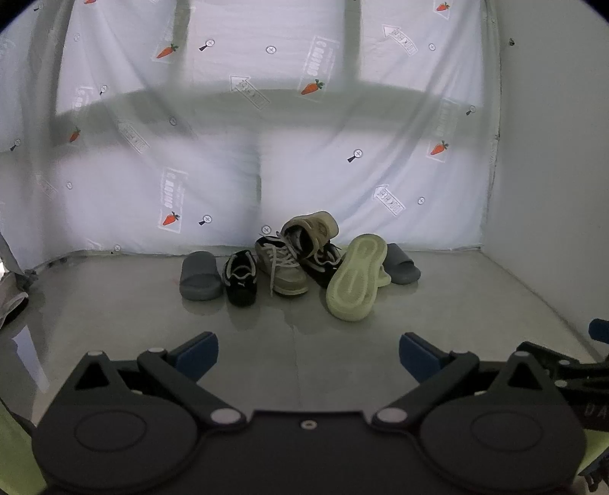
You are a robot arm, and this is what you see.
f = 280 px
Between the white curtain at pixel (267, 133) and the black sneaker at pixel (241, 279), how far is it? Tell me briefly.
About 43.1 cm apart.
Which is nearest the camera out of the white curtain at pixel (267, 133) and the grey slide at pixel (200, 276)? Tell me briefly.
That's the grey slide.
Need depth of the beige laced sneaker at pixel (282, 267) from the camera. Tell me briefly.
66.9 cm, roughly.
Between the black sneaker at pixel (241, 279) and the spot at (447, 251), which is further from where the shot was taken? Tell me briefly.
It would be the spot at (447, 251).
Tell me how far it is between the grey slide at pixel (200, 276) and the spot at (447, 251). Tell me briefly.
I get 82.7 cm.
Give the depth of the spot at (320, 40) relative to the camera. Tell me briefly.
Its depth is about 63.0 cm.
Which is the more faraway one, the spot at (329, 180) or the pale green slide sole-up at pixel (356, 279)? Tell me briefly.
Looks like the spot at (329, 180).
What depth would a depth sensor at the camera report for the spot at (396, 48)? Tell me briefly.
Depth: 65.3 cm.
